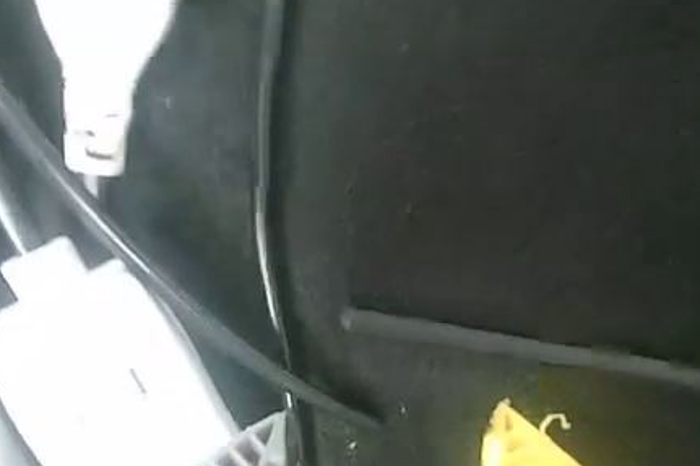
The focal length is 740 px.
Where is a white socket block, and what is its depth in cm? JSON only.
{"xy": [109, 393], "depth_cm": 14.0}
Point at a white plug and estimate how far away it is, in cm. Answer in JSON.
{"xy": [109, 43], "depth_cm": 12.6}
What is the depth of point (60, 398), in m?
0.138
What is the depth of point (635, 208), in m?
0.143
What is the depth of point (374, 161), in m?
0.139
